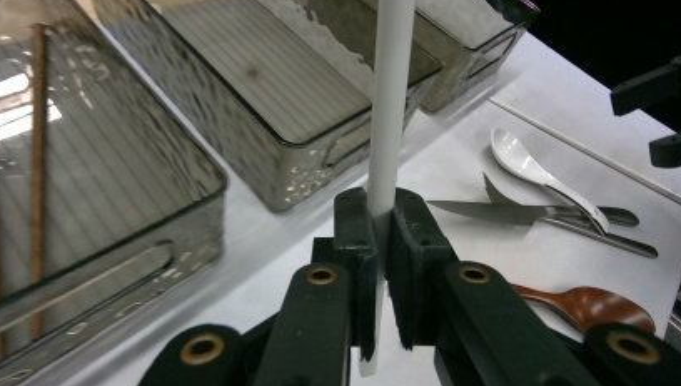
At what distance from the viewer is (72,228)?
0.711ft

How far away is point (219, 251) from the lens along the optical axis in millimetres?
223

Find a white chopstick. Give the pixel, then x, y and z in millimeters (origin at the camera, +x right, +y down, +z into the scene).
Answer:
[393, 92], at (11, -21, 76)

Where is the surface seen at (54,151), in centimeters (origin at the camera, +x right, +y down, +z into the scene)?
(-18.9, -2.8, 24.0)

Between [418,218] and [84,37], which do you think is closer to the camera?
[418,218]

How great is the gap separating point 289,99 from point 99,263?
0.21 metres

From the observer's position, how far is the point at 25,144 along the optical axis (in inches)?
9.37

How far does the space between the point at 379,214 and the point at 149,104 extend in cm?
17.5

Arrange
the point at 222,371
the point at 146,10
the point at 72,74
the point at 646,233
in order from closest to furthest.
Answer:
the point at 222,371, the point at 146,10, the point at 72,74, the point at 646,233

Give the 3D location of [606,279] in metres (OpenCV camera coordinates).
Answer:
(0.222, 0.072, 0.296)

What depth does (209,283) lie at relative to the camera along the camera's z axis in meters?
0.22

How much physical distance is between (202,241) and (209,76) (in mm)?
99

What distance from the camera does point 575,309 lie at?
25.8 centimetres

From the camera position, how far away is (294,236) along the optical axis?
0.25m

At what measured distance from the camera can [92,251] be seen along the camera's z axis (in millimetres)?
212

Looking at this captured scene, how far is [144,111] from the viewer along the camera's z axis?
0.22 meters

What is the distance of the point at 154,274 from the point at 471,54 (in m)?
0.28

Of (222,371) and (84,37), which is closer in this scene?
(222,371)
